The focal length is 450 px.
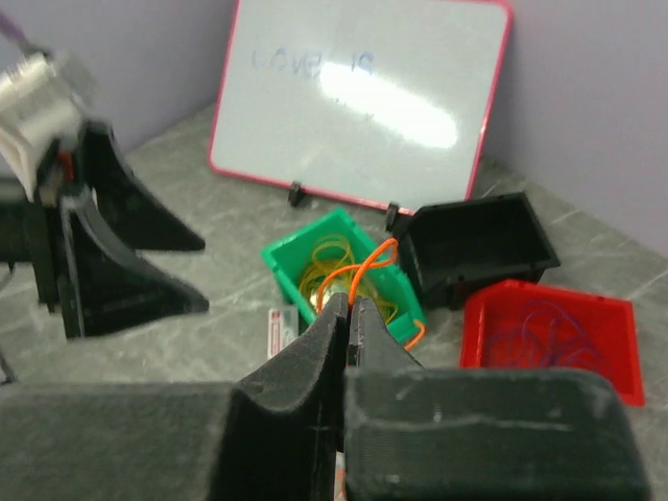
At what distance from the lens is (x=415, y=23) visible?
0.615m

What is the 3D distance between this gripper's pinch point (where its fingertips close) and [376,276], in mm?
426

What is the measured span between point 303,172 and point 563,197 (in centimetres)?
40.3

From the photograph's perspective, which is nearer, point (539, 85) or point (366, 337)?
point (366, 337)

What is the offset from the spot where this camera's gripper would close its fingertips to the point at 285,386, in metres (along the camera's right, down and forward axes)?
(-0.015, 0.004, -0.075)

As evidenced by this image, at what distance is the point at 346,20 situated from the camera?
652mm

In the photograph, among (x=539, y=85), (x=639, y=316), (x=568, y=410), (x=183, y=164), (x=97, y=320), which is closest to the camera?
(x=568, y=410)

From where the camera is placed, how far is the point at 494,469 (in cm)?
2.9

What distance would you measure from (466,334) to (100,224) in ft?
1.334

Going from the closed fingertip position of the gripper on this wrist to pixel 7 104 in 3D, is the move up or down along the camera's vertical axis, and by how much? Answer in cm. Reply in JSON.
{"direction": "up", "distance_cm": 9.0}

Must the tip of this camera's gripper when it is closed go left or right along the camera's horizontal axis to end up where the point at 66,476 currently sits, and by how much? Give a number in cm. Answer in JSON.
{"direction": "left", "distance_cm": 2.5}

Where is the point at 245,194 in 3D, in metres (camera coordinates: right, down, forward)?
(-0.137, -0.088, 0.727)

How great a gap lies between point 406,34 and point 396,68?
0.154 ft

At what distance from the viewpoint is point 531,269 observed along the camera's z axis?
51.5 cm

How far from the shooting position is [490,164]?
0.724 m

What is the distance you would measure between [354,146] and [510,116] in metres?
0.243

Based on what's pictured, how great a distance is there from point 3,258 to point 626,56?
0.619 metres

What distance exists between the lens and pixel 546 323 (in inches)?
21.27

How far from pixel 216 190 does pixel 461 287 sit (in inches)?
16.52

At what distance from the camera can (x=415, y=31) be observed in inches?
24.23

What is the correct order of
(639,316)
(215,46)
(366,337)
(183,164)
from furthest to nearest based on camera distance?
1. (215,46)
2. (183,164)
3. (639,316)
4. (366,337)

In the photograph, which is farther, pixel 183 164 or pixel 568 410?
pixel 183 164

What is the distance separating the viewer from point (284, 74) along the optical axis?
692mm

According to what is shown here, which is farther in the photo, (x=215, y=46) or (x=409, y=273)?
(x=215, y=46)

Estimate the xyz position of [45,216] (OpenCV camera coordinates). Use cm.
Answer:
(-16.2, -1.9, 26.8)

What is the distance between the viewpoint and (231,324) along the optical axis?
1.958 feet

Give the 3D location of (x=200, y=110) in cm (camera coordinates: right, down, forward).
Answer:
(-24.7, -26.3, 86.7)
